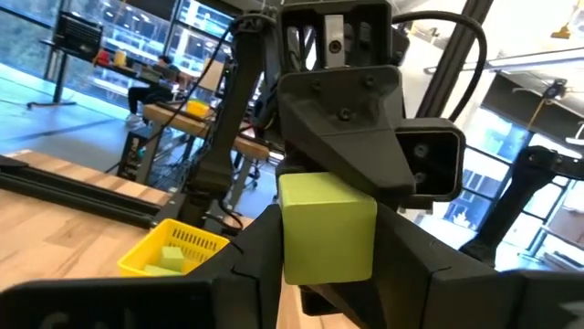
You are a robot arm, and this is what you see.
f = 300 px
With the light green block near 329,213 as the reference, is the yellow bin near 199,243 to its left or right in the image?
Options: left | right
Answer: left
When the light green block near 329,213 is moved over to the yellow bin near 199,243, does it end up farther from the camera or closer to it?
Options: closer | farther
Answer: farther
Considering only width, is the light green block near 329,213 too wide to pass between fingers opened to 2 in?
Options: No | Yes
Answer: No
